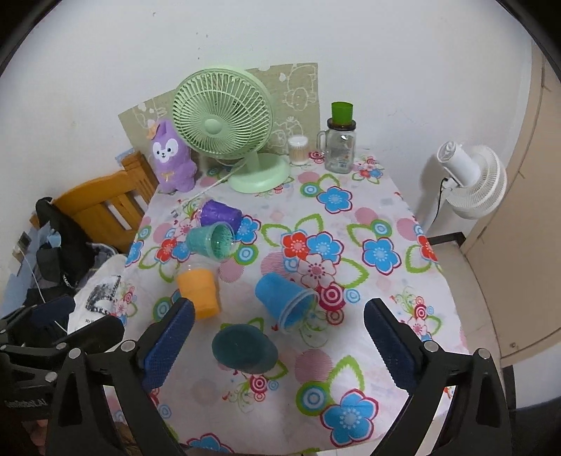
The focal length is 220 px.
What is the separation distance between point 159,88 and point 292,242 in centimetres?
54.9

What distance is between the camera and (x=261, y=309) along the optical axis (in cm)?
34.8

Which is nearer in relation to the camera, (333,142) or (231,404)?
(231,404)

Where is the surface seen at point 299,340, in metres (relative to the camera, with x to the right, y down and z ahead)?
(0.032, 0.154, 0.307)

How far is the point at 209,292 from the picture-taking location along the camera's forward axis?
329 millimetres

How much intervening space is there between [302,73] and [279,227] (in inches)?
16.32

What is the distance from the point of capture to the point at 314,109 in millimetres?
524

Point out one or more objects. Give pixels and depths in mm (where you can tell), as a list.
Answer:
- white floor fan (470, 175)
- blue cup (286, 302): 280 mm
- purple cup (221, 212): 422 mm
- dark teal cup (244, 347): 211 mm
- small white jar (298, 148): 539 mm
- orange cup (199, 292): 319 mm

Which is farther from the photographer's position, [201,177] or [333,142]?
[201,177]

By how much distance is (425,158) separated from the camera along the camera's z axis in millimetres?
647

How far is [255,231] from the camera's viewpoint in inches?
17.84

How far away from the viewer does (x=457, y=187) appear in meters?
0.541

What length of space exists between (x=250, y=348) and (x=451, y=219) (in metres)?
1.334

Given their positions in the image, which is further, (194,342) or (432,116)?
(432,116)

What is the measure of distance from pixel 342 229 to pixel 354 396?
1.026 ft

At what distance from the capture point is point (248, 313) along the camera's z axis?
1.132 feet

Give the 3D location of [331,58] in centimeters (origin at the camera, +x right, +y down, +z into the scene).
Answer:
(13.7, -47.3, 40.1)

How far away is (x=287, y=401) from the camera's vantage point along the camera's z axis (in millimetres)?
249
